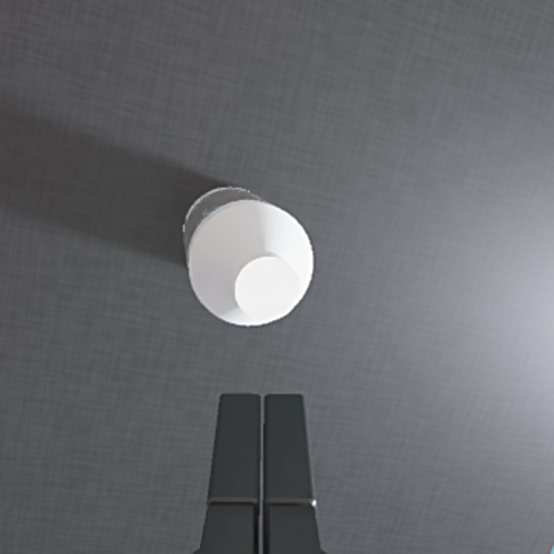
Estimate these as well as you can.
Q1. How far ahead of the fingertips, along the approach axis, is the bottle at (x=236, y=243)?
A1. Approx. 143 mm

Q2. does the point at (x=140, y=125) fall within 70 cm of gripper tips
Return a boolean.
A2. True

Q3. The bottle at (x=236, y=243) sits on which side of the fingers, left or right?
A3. Left

